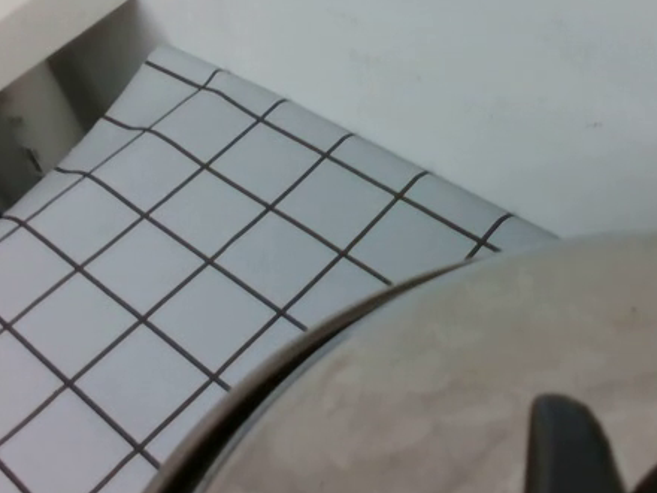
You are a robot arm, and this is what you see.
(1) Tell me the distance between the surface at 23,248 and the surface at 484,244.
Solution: Looks like 225 millimetres.
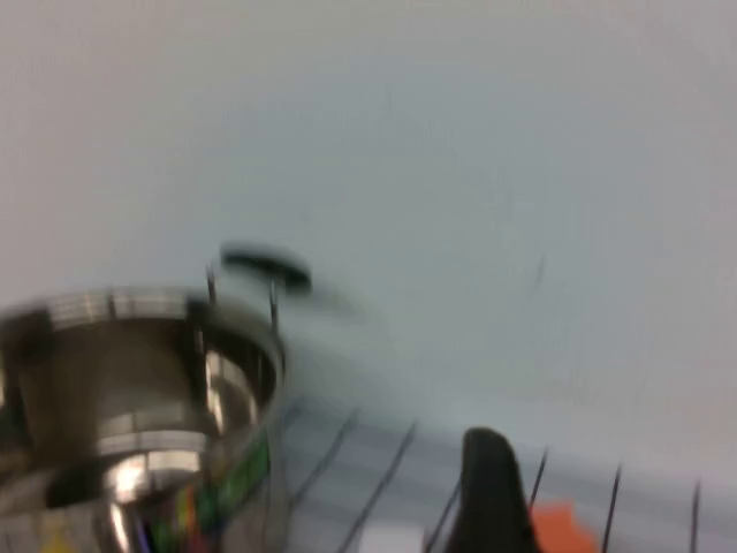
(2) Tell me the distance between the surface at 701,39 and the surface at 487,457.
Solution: Looks like 346 millimetres.
